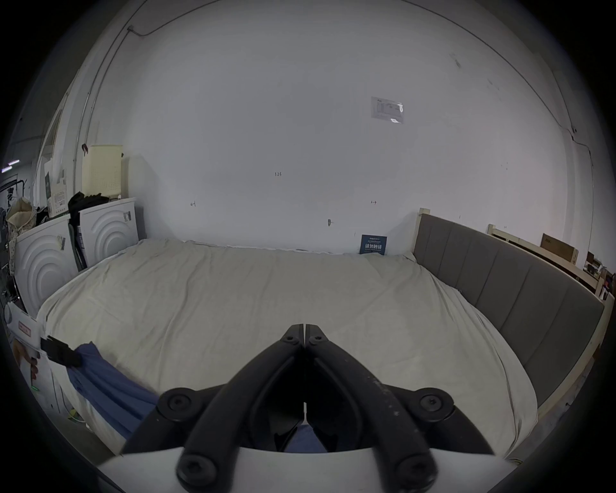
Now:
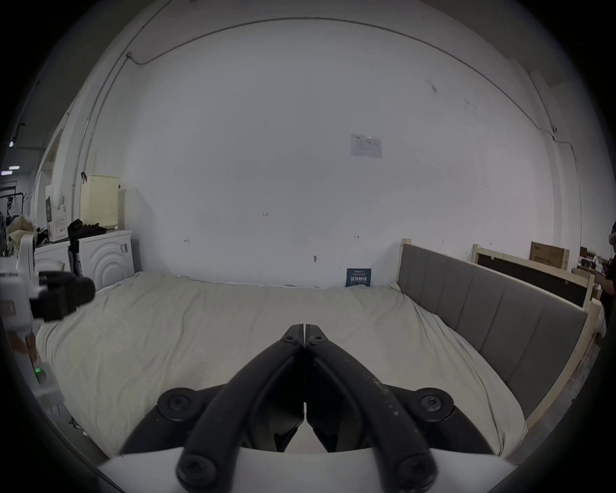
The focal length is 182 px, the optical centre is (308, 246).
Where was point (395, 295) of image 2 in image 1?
[412, 266]
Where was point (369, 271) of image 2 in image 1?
[384, 239]
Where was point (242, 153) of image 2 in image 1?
[254, 111]
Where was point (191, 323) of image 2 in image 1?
[196, 288]
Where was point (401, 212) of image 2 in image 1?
[421, 181]
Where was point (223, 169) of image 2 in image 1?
[232, 129]
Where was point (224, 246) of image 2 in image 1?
[233, 208]
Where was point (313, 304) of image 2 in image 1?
[328, 269]
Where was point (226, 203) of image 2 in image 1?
[235, 163]
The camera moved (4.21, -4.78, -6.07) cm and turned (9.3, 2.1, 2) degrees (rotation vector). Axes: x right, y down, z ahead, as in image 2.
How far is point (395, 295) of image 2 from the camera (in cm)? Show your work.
In image 1: (412, 266)
Lens distortion: too large to triangulate
Depth by eye ≈ 96.9 cm
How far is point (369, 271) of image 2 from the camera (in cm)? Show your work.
In image 1: (384, 239)
Lens distortion: small
Without the rotation = (384, 239) rotated by (-9.3, -2.1, -2) degrees = (377, 266)
Parallax in x = 377 - 369 = 8 px, too small to triangulate
Depth by eye ≈ 122.8 cm
